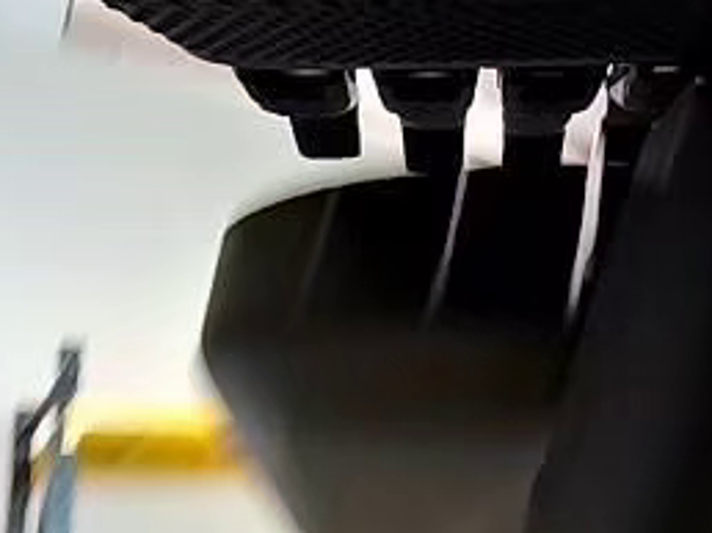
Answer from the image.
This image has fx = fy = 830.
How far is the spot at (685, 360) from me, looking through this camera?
Approximately 68 mm.

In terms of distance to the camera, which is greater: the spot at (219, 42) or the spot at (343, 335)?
The spot at (343, 335).

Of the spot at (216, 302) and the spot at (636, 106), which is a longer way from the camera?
The spot at (216, 302).

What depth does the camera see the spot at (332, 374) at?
Approximately 126 mm.

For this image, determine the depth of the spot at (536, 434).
Approximately 114 mm.

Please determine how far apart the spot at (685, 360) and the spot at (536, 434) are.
Approximately 48 mm.

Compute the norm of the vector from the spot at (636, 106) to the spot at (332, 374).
Approximately 58 mm.

